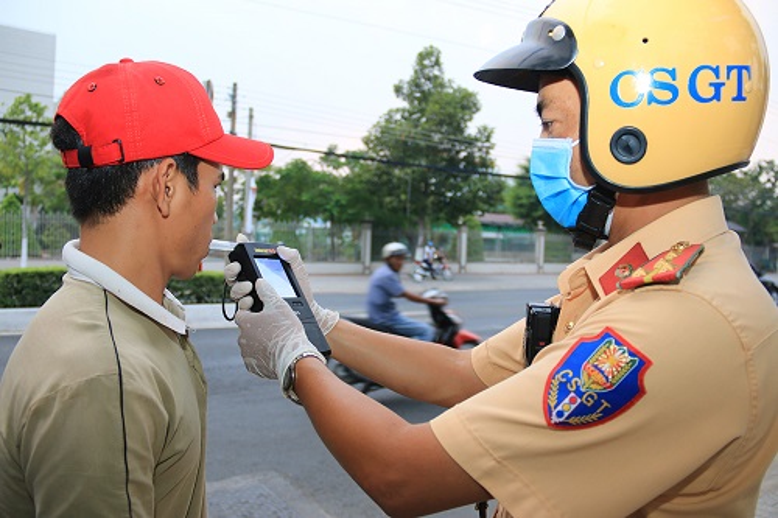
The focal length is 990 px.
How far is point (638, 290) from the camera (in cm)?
106.0
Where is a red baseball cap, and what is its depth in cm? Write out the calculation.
Location: (150, 119)
Opposite edges: (61, 101), (271, 148)
Size in pixels = √((271 − 61)² + (148 − 101)²) = 215 px
Actual size ≈ 24.5 cm
Depth = focal length × actual size ÷ size in pixels = 990 × 24.5 ÷ 215 = 112.8 cm
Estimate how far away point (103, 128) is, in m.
1.109
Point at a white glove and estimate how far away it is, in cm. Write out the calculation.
Location: (273, 339)
Opposite edges: (257, 279), (293, 400)
Size in pixels = √((293 − 257)² + (400 − 279)²) = 126 px
Actual size ≈ 16.1 cm
Depth = focal length × actual size ÷ size in pixels = 990 × 16.1 ÷ 126 = 126.5 cm
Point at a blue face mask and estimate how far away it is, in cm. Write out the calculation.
Location: (556, 179)
Opposite edges: (543, 139), (571, 227)
Size in pixels = √((571 − 543)² + (227 − 139)²) = 92 px
Actual size ≈ 11.5 cm
Depth = focal length × actual size ÷ size in pixels = 990 × 11.5 ÷ 92 = 123.8 cm
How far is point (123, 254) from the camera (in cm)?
114.8
